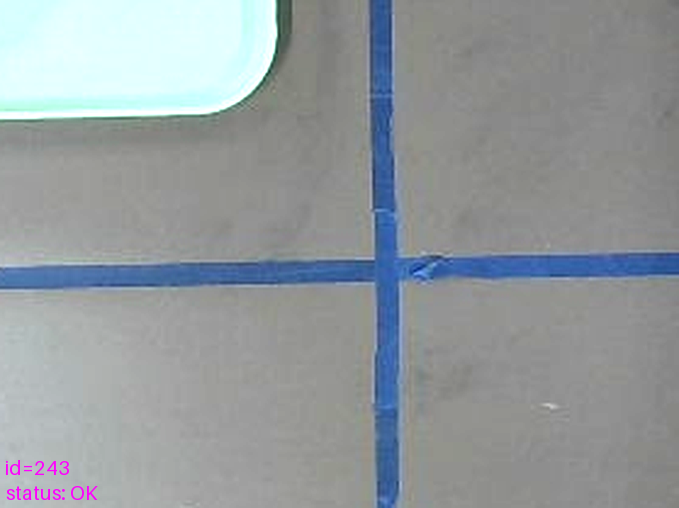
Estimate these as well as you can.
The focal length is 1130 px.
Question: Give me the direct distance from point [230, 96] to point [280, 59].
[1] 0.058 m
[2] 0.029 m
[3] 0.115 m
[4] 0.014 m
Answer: [2] 0.029 m

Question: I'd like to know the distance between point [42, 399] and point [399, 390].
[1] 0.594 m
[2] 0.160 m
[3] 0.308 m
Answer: [2] 0.160 m

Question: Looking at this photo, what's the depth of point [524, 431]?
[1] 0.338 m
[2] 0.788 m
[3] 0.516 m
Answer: [3] 0.516 m

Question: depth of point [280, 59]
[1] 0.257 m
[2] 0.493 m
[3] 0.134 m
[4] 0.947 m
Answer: [2] 0.493 m

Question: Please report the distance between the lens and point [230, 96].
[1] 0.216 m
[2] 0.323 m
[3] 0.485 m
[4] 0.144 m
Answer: [3] 0.485 m

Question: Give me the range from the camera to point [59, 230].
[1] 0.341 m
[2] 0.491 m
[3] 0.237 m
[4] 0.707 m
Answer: [2] 0.491 m

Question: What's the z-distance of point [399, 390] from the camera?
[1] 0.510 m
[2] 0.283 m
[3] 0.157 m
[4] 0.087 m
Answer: [1] 0.510 m

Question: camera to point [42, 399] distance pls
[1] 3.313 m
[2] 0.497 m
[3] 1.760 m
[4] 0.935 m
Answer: [2] 0.497 m

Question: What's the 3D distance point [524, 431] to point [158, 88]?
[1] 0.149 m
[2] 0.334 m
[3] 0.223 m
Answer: [3] 0.223 m

